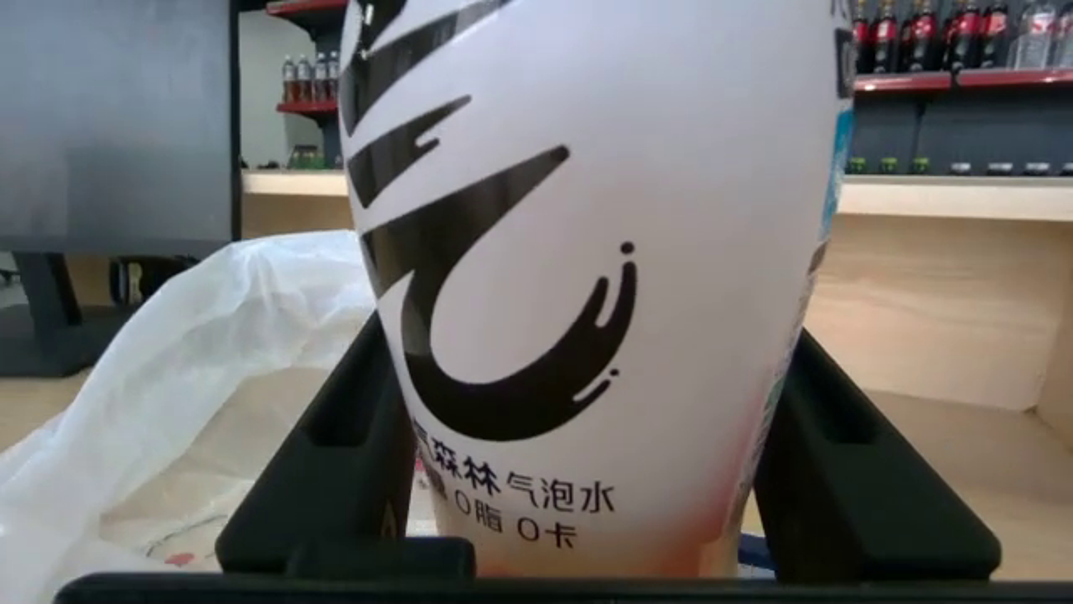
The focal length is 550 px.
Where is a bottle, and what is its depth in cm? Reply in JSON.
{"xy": [587, 286], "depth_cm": 6.2}
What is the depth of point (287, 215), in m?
0.58
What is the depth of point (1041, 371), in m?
0.41
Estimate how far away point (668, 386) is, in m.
0.07
